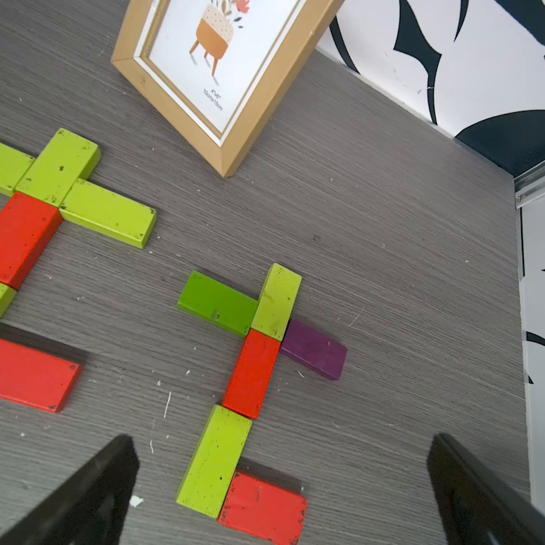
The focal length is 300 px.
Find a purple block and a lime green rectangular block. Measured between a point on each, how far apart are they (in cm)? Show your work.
Purple block: at (309, 347), depth ≈ 26.1 cm
Lime green rectangular block: at (202, 489), depth ≈ 20.4 cm
Difference in the image plane ≈ 10.7 cm
Depth difference = 26.1 - 20.4 = 5.7 cm
Distance = sqrt(difference in the image plane^2 + depth difference^2) = sqrt(10.7^2 + 5.7^2) = 12.1 cm
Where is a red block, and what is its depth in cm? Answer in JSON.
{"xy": [2, 369], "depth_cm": 18.6}
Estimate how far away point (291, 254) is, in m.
0.30
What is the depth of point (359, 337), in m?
0.29
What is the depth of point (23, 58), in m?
0.27
